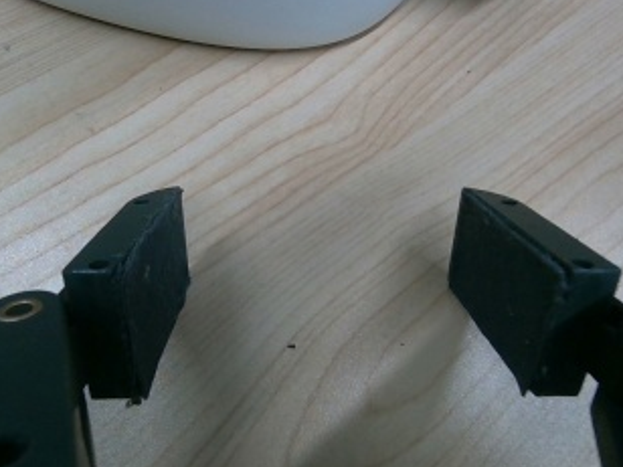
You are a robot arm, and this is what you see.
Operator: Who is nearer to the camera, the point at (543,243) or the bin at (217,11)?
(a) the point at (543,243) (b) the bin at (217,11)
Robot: a
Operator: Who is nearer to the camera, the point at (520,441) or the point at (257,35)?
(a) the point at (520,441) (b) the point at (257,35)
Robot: a
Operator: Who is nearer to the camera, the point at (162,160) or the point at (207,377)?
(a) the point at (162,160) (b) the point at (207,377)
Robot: b
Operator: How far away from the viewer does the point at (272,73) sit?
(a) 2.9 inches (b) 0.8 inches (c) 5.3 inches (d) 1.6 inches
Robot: c
